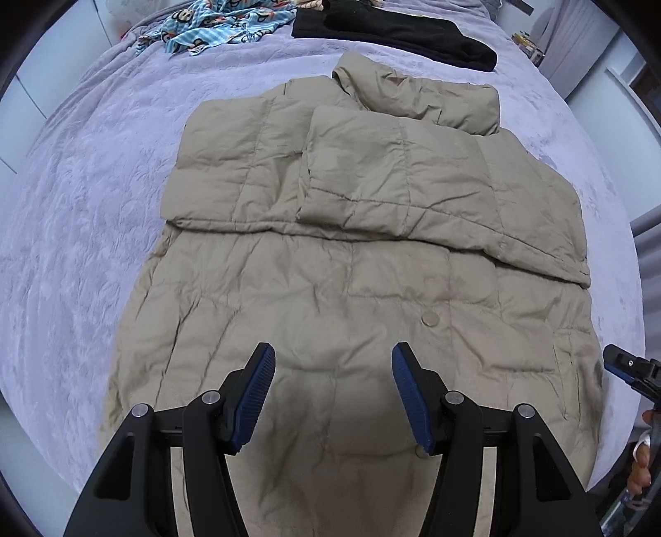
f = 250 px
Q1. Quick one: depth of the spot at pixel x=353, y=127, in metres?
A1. Around 0.227 m

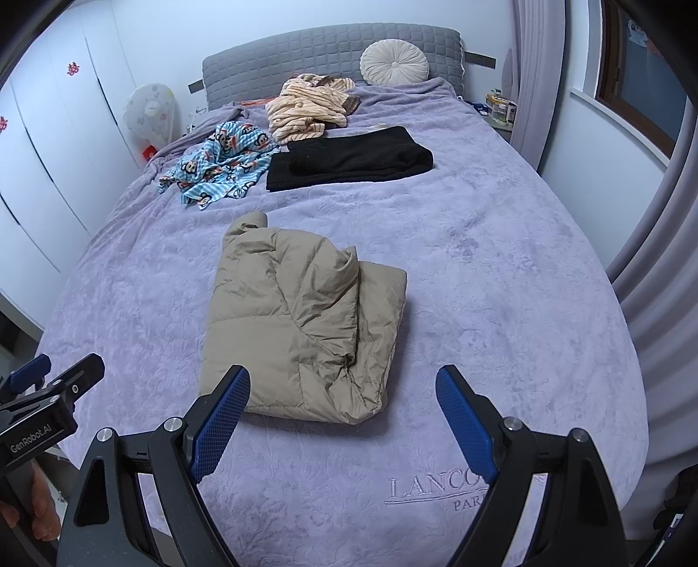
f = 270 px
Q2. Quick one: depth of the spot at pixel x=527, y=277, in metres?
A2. Around 0.440 m

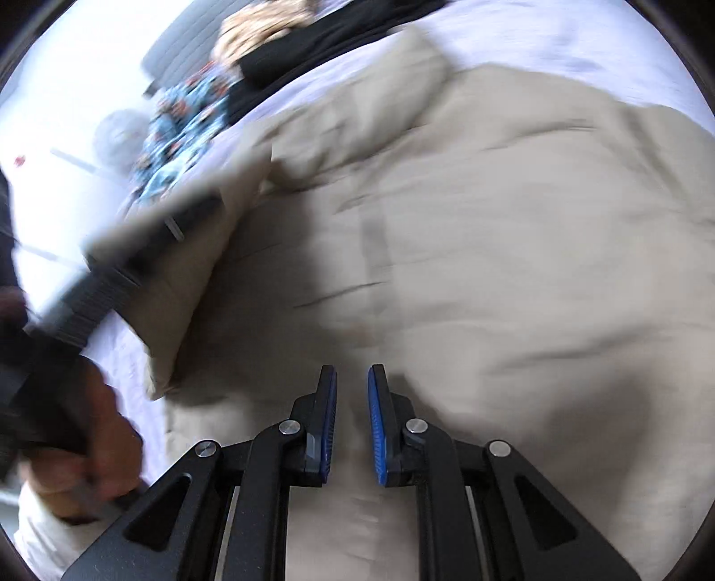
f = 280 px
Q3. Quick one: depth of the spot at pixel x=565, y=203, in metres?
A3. Around 0.103 m

